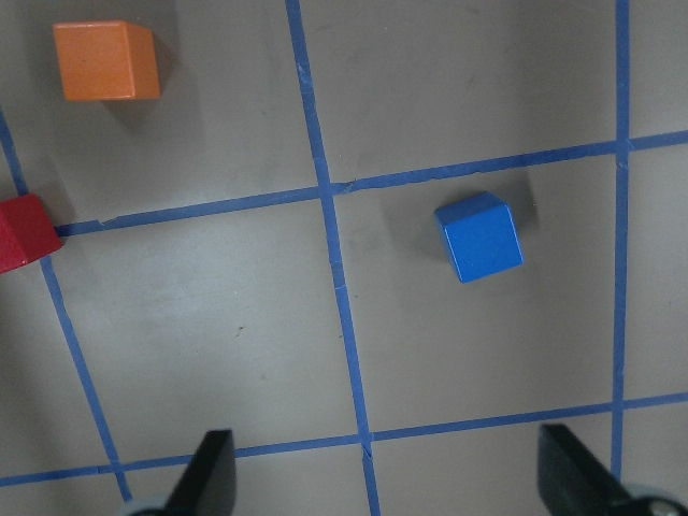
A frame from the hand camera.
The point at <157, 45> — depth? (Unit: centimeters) roughly 37.5 centimeters
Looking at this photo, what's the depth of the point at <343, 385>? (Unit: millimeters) roughly 462 millimeters
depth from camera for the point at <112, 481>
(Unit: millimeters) roughly 495 millimeters
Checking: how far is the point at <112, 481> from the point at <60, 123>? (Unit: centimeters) roughly 34.4 centimeters
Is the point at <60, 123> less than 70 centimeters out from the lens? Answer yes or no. yes
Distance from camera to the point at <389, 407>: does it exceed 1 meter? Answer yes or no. no
